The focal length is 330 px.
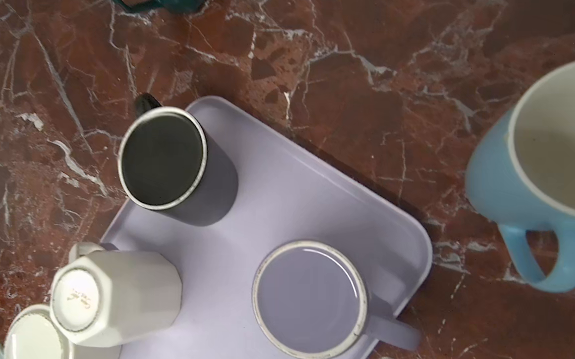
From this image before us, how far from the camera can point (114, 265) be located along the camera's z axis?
0.24 meters

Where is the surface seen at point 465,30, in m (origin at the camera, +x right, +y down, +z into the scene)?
(0.148, -0.119, 0.358)

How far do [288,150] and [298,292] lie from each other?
0.490 ft

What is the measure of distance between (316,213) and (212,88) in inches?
6.82

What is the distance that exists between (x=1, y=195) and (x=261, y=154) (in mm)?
362

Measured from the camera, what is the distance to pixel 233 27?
391 mm

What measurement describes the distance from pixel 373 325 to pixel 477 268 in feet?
0.40

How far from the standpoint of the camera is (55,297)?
0.22 metres

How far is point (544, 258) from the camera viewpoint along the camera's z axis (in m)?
0.31

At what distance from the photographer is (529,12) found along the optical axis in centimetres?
35.5

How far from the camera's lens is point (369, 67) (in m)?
0.36

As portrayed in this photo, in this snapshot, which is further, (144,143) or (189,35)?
(189,35)

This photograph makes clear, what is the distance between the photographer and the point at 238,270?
323 millimetres

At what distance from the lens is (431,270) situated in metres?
0.31

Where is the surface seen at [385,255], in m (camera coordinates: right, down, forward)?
(0.080, 0.063, 0.313)

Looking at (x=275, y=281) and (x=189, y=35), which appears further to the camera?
(x=189, y=35)

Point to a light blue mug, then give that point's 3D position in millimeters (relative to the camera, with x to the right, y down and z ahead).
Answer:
(573, 151), at (190, -14, 290)

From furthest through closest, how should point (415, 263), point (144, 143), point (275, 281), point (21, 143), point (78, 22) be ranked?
1. point (78, 22)
2. point (21, 143)
3. point (415, 263)
4. point (144, 143)
5. point (275, 281)
